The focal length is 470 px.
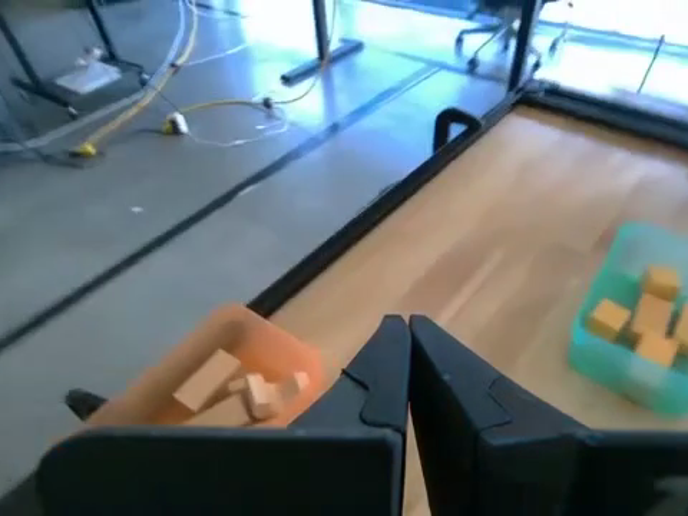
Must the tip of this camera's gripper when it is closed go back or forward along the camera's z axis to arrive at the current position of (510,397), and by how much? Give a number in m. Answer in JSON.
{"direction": "back", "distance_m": 0.042}

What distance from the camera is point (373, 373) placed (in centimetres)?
7.5

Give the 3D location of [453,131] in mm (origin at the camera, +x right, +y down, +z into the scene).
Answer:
(184, -213, 775)

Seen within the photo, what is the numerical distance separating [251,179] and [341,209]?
47.7cm

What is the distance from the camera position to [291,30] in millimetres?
3507

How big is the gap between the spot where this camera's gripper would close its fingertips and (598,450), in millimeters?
75

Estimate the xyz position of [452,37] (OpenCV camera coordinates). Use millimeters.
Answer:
(735, -1492, 3123)

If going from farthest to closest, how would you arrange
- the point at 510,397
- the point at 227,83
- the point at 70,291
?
the point at 227,83
the point at 70,291
the point at 510,397

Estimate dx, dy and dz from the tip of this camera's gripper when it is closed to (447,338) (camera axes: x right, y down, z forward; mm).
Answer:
(7, -4, -19)

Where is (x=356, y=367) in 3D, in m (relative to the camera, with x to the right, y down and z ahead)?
(0.002, 0.019, 0.079)

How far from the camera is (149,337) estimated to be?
1507 mm

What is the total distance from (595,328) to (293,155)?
193.2cm

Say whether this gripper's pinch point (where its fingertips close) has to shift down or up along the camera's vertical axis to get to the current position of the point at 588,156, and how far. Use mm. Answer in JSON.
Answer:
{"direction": "up", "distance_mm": 176}

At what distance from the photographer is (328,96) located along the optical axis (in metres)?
2.657

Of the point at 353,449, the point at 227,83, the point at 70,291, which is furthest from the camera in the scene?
the point at 227,83

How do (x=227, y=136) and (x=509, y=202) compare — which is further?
(x=227, y=136)

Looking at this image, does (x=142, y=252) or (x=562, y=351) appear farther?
(x=142, y=252)

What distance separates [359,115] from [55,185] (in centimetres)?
151.4

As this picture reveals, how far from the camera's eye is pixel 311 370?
41.6 cm

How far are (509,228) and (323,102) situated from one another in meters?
2.210

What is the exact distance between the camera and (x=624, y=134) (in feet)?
2.426

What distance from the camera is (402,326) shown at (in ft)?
0.331

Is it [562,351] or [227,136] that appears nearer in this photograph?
[562,351]

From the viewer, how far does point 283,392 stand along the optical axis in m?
0.403

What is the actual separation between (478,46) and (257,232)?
2.053m

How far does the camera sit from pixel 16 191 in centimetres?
217.8

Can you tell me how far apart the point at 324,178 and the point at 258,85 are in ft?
3.655
